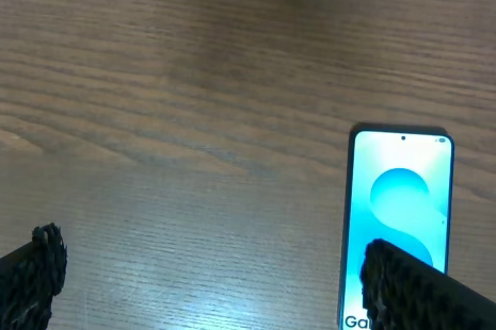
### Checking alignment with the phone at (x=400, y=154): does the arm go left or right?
Right

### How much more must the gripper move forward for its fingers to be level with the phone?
6.1 inches

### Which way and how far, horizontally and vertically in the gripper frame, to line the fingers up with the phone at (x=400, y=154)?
Right 5.5 inches, then down 2.0 inches

